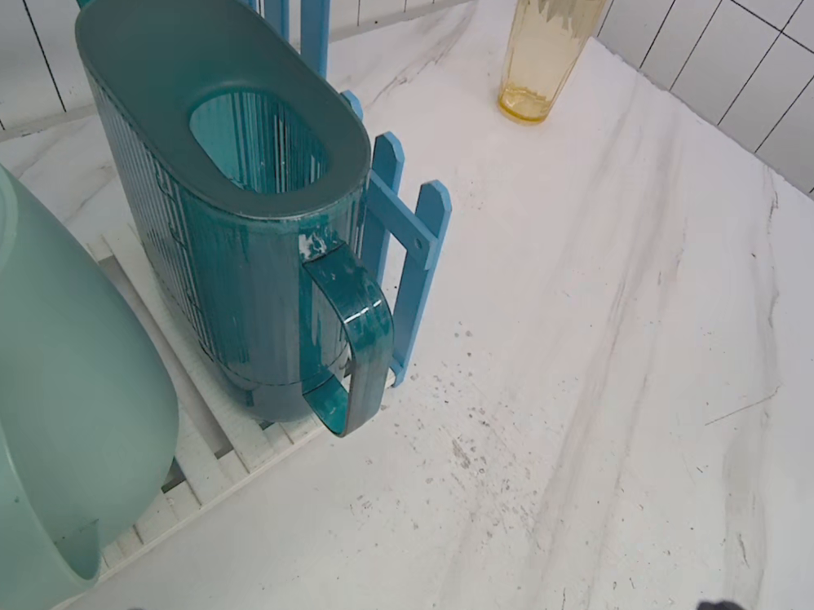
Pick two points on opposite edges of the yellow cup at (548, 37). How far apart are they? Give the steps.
Real size ≈ 6.8 cm
Edges: (512, 24), (581, 50)
Size in the image = sqrt((581 - 512)^2 + (50 - 24)^2) = 74 px
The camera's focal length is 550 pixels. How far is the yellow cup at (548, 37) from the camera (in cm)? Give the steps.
Distance = focal length * real size / size in the image = 550 * 6.8 / 74 = 50.5 cm
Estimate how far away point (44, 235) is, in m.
0.21
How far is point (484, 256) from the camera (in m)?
0.48
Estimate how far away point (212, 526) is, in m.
0.32
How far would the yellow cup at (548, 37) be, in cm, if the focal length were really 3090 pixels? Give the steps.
Distance = focal length * real size / size in the image = 3090 * 6.8 / 74 = 283.9 cm
